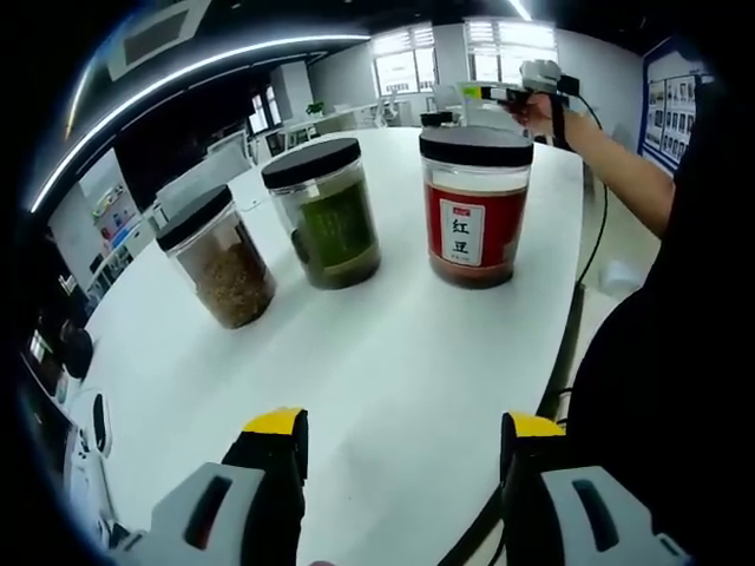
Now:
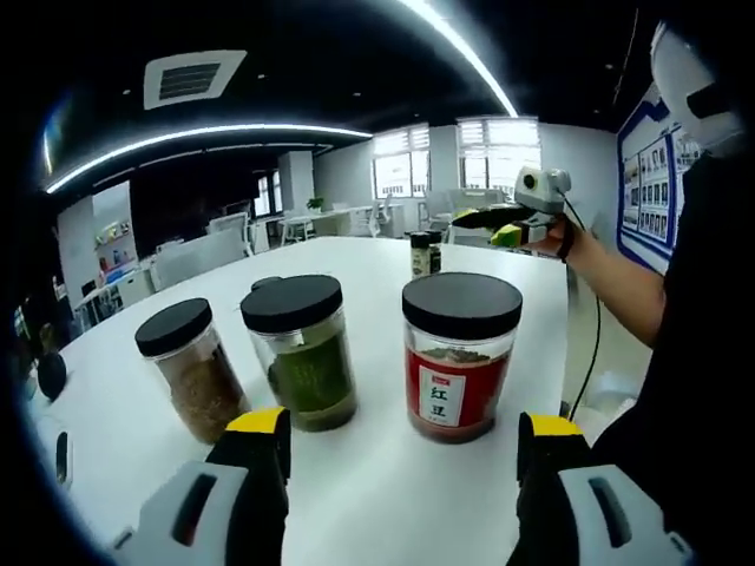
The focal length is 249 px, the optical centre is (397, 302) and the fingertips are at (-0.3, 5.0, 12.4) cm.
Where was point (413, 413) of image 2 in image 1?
[435, 256]
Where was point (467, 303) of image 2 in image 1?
[482, 139]
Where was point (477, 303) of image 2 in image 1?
[492, 138]
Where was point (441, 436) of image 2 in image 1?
[465, 280]
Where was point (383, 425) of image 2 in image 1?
[407, 276]
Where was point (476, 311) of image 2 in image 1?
[491, 142]
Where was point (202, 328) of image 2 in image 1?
[222, 206]
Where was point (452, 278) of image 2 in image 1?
[466, 128]
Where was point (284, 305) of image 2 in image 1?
[303, 158]
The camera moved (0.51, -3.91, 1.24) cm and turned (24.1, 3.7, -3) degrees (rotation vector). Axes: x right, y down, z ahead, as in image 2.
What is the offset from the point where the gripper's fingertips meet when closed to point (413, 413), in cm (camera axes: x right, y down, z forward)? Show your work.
Match in image 1: (435, 256)
Lens distortion: too large to triangulate
Estimated depth ≈ 18.7 cm
Right of the camera ≈ 1.3 cm
Down from the camera ≈ 8.9 cm
Offset = (right, down, depth) − fingertips = (1.3, 8.9, 18.7) − (-0.3, 5.0, 12.4) = (1.6, 3.9, 6.3) cm
If I closed now, would that point be between the fingertips? no
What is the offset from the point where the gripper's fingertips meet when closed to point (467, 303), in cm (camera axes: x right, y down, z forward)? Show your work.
Match in image 1: (482, 139)
Lens distortion: too large to triangulate
Estimated depth ≈ 14.5 cm
Right of the camera = (x − centre x) × depth ÷ focal length = (467 − 397) × 14.5 ÷ 249 = 4.1 cm
Down from the camera = (y − centre y) × depth ÷ focal length = (303 − 302) × 14.5 ÷ 249 = 0.1 cm
Offset = (right, down, depth) − fingertips = (4.1, 0.1, 14.5) − (-0.3, 5.0, 12.4) = (4.4, -4.9, 2.1) cm
If I closed now, would that point be between the fingertips? no
